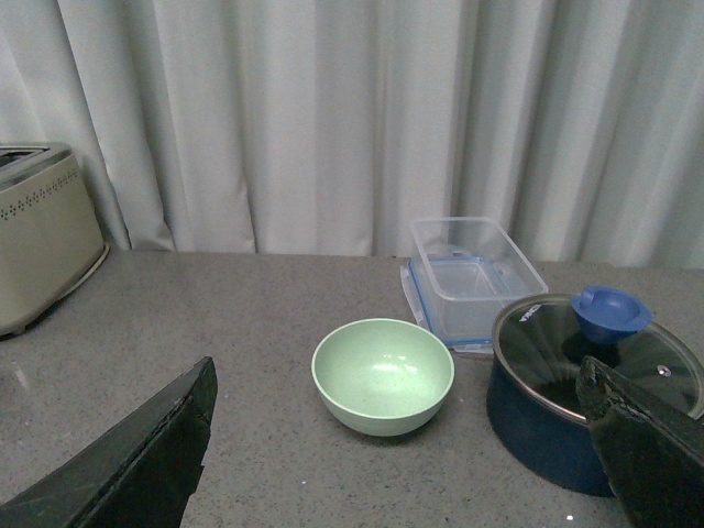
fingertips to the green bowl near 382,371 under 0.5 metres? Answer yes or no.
yes
